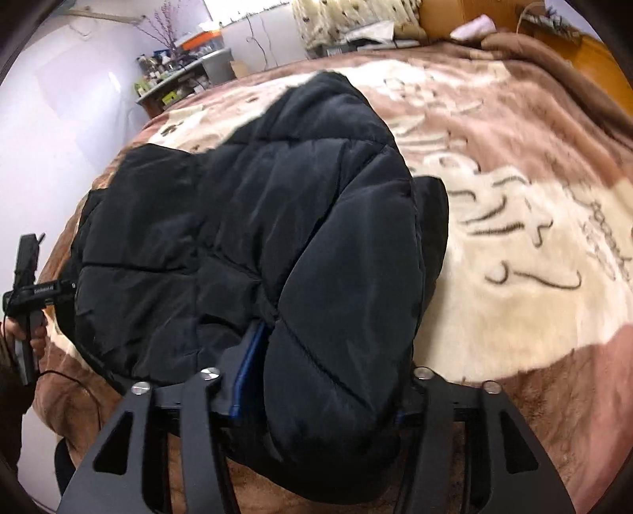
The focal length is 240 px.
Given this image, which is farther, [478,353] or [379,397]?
[478,353]

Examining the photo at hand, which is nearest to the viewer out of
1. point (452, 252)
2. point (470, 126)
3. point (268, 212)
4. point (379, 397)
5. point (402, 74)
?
point (379, 397)

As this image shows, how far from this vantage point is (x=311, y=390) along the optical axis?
73 mm

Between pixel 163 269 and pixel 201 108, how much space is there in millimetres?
896

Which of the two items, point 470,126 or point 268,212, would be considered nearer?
point 268,212

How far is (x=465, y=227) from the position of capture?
0.21 metres

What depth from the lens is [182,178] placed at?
16.9cm

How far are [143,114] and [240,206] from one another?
207.0 centimetres

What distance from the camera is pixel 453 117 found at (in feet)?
0.99

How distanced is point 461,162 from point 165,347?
1.195ft

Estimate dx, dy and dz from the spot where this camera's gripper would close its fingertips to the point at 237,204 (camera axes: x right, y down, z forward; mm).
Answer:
(-50, -76, 17)

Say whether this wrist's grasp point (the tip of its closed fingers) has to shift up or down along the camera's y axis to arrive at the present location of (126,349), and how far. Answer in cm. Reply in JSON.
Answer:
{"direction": "down", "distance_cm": 2.4}

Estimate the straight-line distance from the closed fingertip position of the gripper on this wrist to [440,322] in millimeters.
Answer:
106

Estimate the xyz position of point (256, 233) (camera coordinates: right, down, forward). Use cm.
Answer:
(-3.3, -1.9, 13.5)

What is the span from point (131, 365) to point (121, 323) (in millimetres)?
32

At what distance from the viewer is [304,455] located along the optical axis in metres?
0.07

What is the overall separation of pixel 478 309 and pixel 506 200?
5.46 inches

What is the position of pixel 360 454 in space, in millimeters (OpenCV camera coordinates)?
(15, 63, 63)

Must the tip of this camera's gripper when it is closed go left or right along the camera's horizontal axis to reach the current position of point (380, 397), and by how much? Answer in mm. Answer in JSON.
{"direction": "right", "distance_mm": 19}

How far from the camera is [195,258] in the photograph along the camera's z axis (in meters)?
0.16

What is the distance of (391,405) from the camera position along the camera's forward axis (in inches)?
2.50

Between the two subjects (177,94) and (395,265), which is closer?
(395,265)

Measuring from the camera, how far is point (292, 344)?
0.08 meters

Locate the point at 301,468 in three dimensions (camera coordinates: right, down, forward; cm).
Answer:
(-0.5, 7.4, 6.7)

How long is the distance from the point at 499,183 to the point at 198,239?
0.32 metres

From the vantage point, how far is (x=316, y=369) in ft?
0.25

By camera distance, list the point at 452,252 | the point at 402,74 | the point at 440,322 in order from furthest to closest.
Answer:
the point at 402,74 > the point at 452,252 > the point at 440,322
